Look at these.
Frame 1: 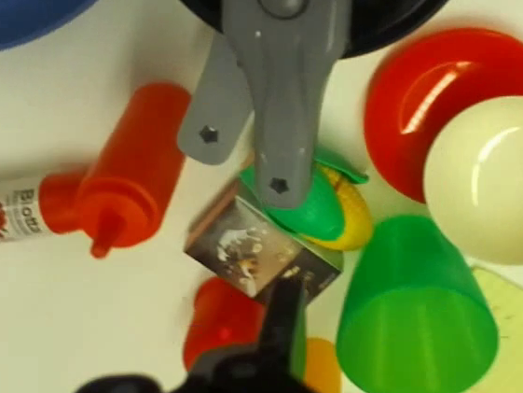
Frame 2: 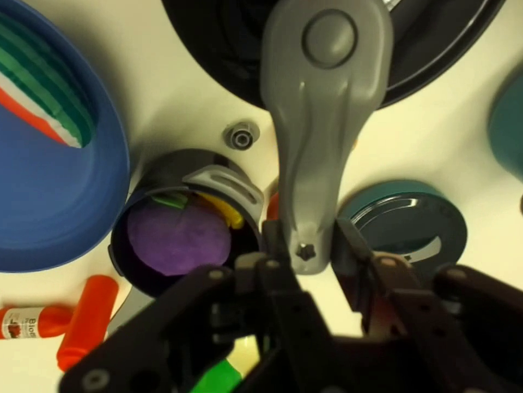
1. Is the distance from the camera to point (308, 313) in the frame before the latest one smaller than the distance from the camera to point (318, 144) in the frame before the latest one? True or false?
false
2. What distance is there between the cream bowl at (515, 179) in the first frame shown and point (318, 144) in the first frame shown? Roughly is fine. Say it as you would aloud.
one hundred millimetres
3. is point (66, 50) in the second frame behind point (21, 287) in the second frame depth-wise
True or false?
false
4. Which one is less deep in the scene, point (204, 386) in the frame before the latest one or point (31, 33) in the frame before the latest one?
point (204, 386) in the frame before the latest one
